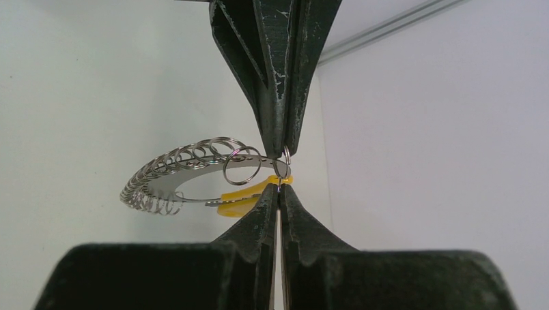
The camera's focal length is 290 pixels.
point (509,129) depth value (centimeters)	57.5
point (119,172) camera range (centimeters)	34.9
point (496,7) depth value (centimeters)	65.2
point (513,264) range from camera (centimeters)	51.6
